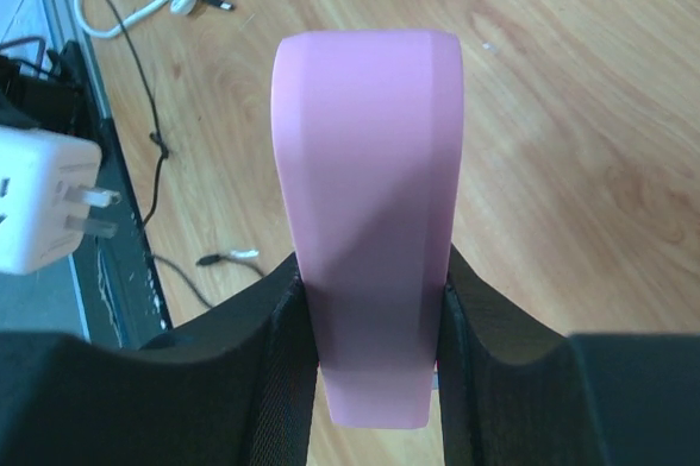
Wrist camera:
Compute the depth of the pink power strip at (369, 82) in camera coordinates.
Somewhere near 0.081 meters.
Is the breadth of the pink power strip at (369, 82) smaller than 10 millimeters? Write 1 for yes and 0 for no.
0
